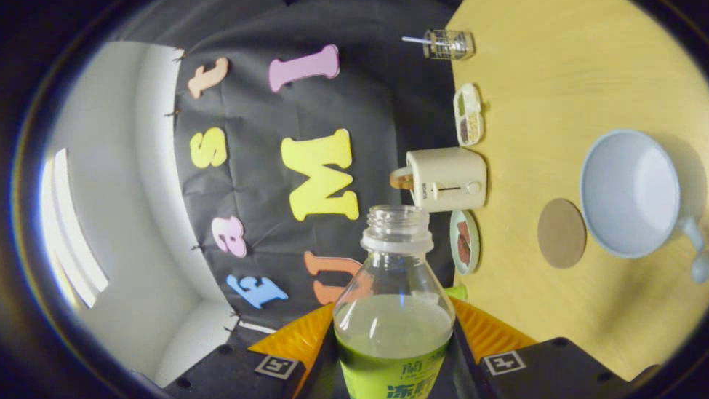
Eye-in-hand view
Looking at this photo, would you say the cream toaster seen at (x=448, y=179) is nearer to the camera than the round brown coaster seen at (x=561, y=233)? nope
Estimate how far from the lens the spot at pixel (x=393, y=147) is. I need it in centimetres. 73.5
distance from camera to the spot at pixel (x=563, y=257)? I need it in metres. 0.196
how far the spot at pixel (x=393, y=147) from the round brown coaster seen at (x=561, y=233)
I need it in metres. 0.595
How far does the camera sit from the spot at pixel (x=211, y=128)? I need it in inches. 34.5
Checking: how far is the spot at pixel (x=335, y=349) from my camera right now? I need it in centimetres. 10.0
